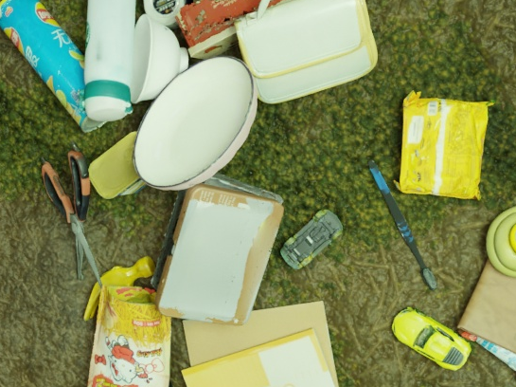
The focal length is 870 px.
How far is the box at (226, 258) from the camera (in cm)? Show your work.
Edge pixels: (233, 179), (188, 320)
Actual span parallel to the image plane ≈ 19.4 cm
Span in the image = √((233 - 188)² + (320 - 179)²) = 148 px
Depth = focal length · actual span / span in the image = 870 · 19.4 / 148 = 114.0 cm
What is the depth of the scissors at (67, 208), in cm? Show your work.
Edge pixels: (68, 159), (100, 273)
Actual span parallel to the image plane ≈ 16.7 cm
Span in the image = √((100 - 68)² + (273 - 159)²) = 118 px
Depth = focal length · actual span / span in the image = 870 · 16.7 / 118 = 123.1 cm
